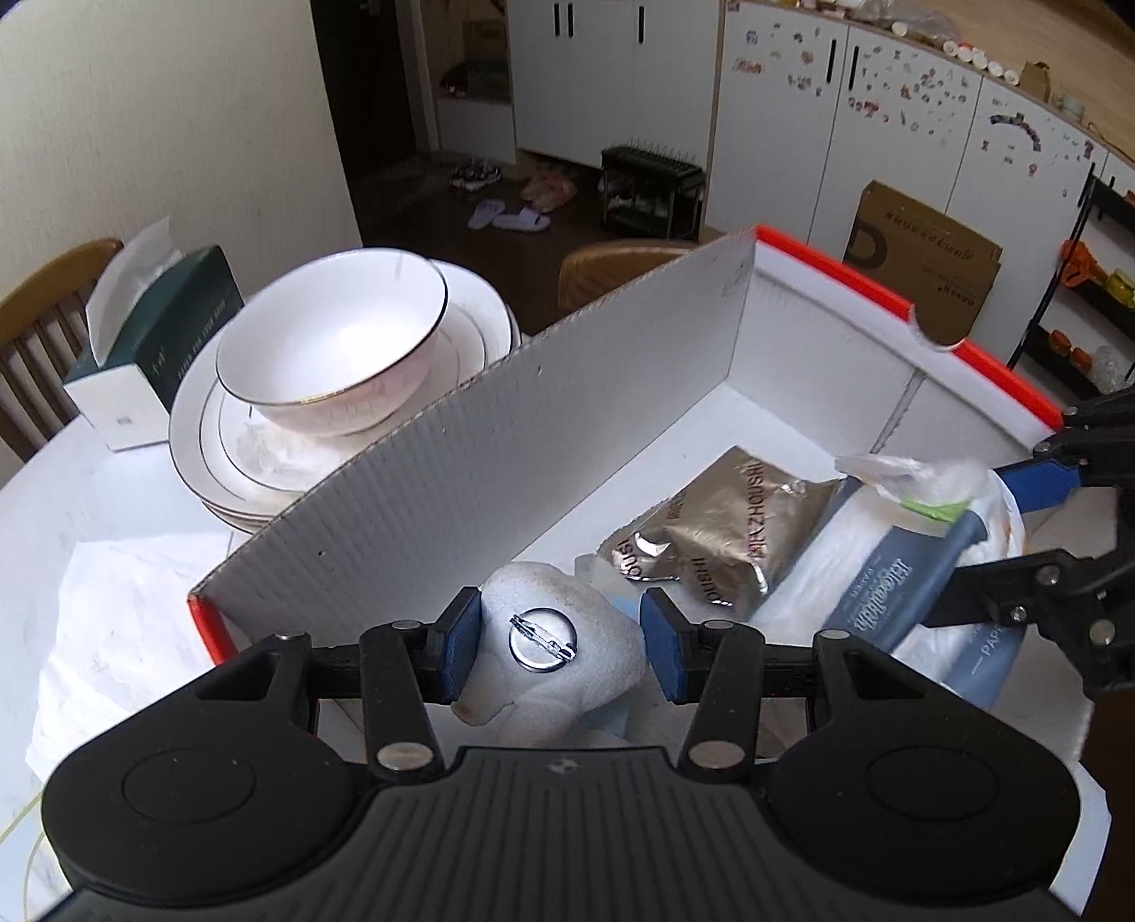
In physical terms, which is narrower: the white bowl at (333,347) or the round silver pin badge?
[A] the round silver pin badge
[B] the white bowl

[A]

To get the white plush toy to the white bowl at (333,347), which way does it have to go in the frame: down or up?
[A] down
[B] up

[B]

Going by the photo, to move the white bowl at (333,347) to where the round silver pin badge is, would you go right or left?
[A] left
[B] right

[B]

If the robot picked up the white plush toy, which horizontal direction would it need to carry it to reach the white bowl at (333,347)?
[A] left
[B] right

[A]

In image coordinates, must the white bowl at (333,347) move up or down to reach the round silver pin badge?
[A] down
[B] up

[A]

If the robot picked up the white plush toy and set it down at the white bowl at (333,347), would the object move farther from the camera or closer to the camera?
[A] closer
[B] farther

[B]

